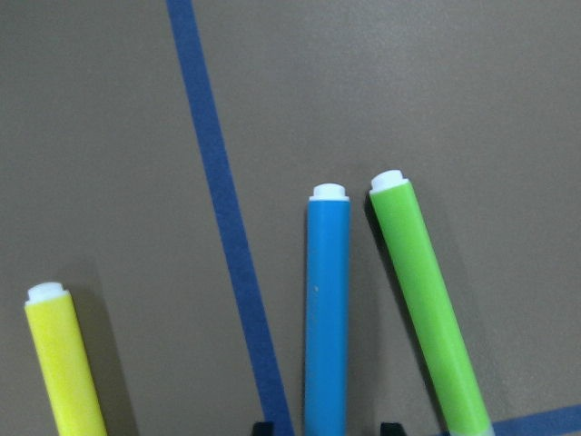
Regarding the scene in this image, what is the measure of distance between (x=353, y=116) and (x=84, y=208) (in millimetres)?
114

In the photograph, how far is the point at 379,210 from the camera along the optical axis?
0.16 meters

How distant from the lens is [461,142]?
164 millimetres

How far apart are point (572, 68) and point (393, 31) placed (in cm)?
7.1

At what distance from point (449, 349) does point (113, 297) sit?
0.428 ft

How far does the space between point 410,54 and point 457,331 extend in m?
0.11

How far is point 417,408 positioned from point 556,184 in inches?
4.03

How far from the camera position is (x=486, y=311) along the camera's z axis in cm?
16.2

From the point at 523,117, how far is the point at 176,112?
0.14 metres

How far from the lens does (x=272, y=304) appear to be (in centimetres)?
16.6

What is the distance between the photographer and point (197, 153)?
0.551ft

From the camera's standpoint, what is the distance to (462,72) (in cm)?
16.4

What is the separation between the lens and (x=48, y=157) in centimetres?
17.1

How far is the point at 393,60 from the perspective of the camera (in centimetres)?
16.5

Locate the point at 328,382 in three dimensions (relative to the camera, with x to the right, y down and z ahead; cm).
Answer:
(1.4, 6.0, 15.1)

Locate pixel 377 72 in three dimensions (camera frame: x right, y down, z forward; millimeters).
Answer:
(34, -57, 165)

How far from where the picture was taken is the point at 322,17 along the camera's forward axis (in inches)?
6.56

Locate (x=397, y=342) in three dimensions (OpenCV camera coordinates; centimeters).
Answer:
(4.2, 4.9, 16.3)
